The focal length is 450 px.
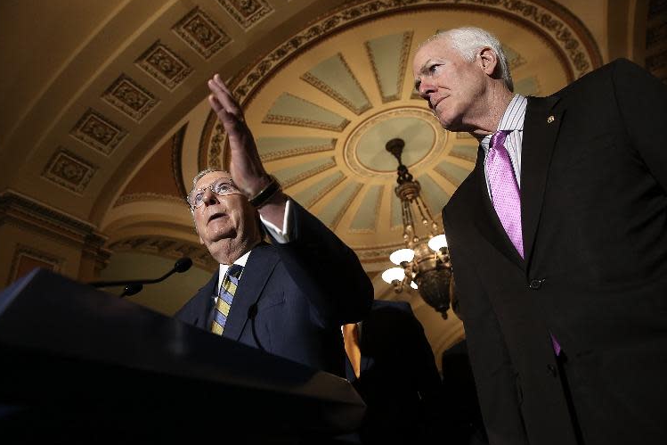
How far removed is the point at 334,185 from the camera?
299 inches

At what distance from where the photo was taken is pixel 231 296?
53.9 inches

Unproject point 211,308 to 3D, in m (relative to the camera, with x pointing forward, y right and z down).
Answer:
(1.45, -0.39, 0.28)

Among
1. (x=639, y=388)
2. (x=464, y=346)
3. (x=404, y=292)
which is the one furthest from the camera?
(x=404, y=292)

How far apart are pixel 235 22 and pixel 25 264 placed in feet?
10.1

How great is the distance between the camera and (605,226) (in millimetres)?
883

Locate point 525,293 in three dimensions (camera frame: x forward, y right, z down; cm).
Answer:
(101, 43, 16)

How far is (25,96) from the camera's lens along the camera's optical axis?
4.11m

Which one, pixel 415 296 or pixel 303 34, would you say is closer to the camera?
pixel 303 34

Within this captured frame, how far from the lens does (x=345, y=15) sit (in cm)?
486

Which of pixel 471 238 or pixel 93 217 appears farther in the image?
pixel 93 217

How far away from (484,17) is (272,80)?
2.50 meters

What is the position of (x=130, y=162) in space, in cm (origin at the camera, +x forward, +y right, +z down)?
(509, -230, -68)

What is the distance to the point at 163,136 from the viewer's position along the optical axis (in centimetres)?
514

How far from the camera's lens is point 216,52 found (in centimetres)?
452

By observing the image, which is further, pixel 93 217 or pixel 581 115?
pixel 93 217

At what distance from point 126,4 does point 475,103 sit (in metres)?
3.69

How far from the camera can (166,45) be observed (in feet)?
14.1

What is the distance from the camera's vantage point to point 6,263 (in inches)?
166

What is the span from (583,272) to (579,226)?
92 millimetres

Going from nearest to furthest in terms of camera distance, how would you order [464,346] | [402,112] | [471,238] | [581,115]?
1. [581,115]
2. [471,238]
3. [464,346]
4. [402,112]

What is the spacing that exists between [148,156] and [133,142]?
1.03 ft

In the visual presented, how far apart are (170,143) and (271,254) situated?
4940mm
